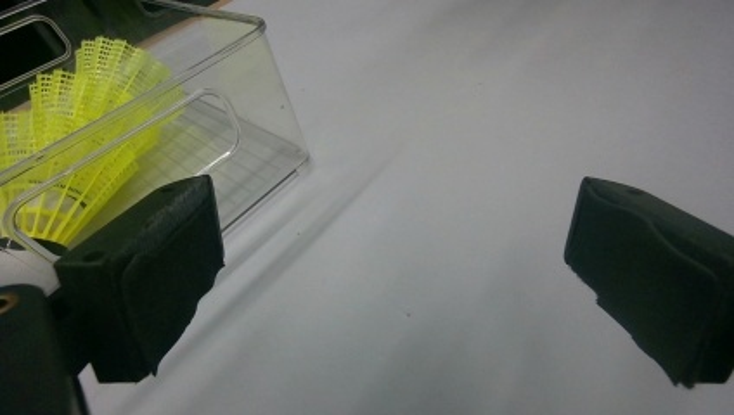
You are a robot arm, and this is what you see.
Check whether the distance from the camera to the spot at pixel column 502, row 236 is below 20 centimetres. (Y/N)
Y.

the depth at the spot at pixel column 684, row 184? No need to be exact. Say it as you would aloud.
Sixteen centimetres.

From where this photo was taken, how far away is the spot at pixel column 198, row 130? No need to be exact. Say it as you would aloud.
Twenty-six centimetres.

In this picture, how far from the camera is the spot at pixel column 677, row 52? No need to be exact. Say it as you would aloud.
Twenty-two centimetres.

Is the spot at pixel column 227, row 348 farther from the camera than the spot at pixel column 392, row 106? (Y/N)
N.

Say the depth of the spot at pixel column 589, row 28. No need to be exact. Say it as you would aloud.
Twenty-six centimetres.

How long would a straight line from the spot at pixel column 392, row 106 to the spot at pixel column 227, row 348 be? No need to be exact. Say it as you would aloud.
Seventeen centimetres.

